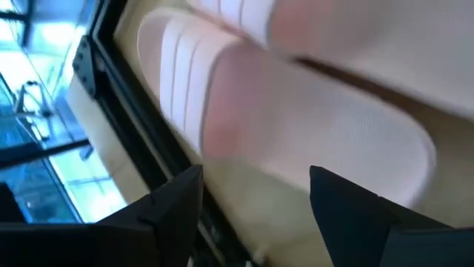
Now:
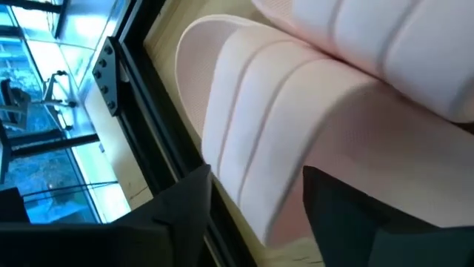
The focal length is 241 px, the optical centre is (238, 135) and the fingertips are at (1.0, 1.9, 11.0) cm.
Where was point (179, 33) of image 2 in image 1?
[140, 27]
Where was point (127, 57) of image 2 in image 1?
[101, 50]
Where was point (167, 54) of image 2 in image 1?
[132, 45]
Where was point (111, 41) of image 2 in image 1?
[86, 38]
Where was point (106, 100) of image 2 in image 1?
[85, 88]
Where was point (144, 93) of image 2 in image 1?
[118, 78]
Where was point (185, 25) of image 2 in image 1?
[141, 20]
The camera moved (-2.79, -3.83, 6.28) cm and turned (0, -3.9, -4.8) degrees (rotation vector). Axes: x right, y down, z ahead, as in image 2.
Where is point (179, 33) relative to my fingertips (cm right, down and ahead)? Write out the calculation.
Same point in image 1: (140, 27)
Lens distortion: small, but the shift is too small to rely on once the turn is undone
Estimated depth ≈ 20.1 cm
Right of the camera = (x − centre x) × depth ÷ focal length = (179 − 238) × 20.1 ÷ 241 = -4.9 cm
Down from the camera = (y − centre y) × depth ÷ focal length = (33 − 135) × 20.1 ÷ 241 = -8.5 cm
Offset = (right, down, depth) − fingertips = (-4.9, -8.5, 20.1) − (1.0, 1.9, 11.0) = (-5.9, -10.4, 9.1) cm
Would the fingertips close on that exact spot? no
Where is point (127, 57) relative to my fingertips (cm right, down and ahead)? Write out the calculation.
Same point in image 1: (101, 50)
Lens distortion: small, but the shift is too small to rely on once the turn is undone
Estimated depth ≈ 22.7 cm
Right of the camera ≈ -10.6 cm
Down from the camera ≈ -7.4 cm
Offset = (right, down, depth) − fingertips = (-10.6, -7.4, 22.7) − (1.0, 1.9, 11.0) = (-11.6, -9.3, 11.7) cm
Would the fingertips close on that exact spot? no
